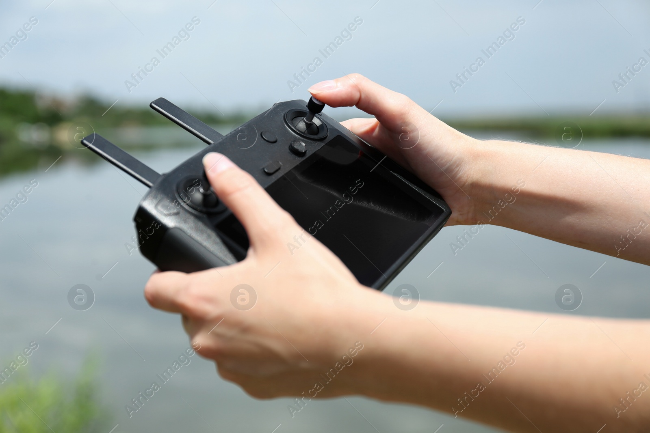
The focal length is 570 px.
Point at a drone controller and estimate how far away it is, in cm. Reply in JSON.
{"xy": [297, 183], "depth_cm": 32.4}
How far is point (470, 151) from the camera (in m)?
0.400
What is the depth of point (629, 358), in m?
0.222
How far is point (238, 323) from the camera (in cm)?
24.2
